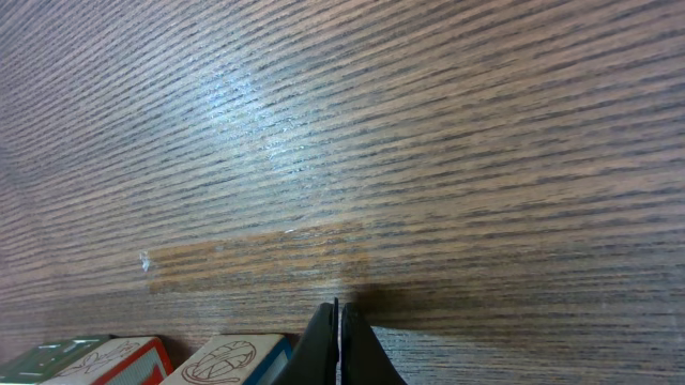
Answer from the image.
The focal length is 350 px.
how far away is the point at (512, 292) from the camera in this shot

82 mm

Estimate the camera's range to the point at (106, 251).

136 mm

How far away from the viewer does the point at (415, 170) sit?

84 mm

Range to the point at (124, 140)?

118 mm

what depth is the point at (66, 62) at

120 mm

